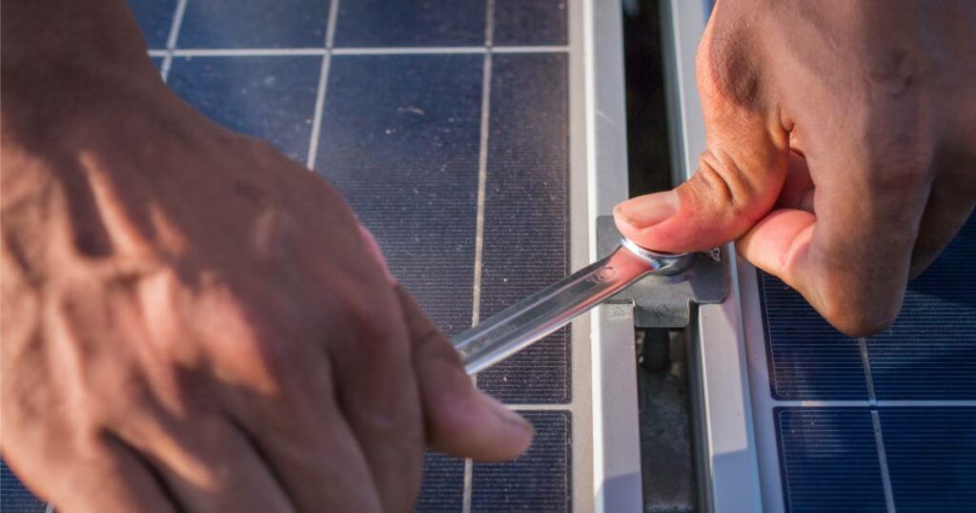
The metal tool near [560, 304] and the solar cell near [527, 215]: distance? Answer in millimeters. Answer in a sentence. The real-world distance between the metal tool near [560, 304] and the solar cell near [527, 215] is approximately 73 mm.
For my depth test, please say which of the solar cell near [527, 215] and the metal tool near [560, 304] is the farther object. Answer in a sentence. Of the solar cell near [527, 215] and the metal tool near [560, 304], the one with the larger depth is the solar cell.
